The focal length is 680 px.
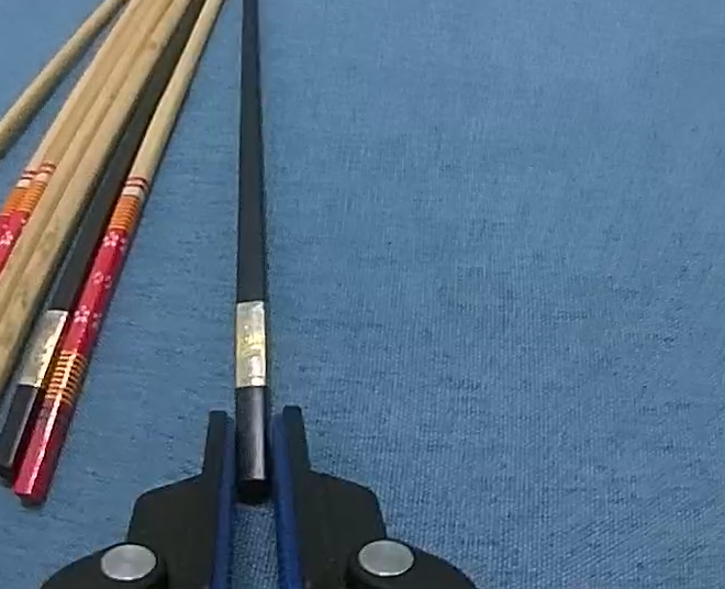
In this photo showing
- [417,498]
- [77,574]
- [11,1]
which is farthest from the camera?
[11,1]

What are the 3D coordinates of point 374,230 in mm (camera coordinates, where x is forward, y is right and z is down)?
(156, 3, -15)

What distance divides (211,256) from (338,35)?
0.09 metres

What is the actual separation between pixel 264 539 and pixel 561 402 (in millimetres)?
61

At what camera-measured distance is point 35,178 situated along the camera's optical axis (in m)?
0.17

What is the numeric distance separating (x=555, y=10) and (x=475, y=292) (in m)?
0.12

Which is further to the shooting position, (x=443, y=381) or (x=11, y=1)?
(x=11, y=1)

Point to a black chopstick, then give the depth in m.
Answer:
[249,169], 0.167 m

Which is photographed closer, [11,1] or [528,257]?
[528,257]

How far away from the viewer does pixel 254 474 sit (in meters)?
0.12

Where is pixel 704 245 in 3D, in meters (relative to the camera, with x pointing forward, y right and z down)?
(0.144, 0.081, -0.010)

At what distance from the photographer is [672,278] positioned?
0.14 metres

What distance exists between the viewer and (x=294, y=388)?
0.13m

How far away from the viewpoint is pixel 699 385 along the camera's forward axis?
0.12m

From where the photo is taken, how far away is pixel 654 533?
0.11 meters

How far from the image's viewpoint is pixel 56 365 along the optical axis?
0.446 ft

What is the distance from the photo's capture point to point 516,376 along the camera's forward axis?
13.0cm

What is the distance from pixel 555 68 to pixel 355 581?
158 millimetres
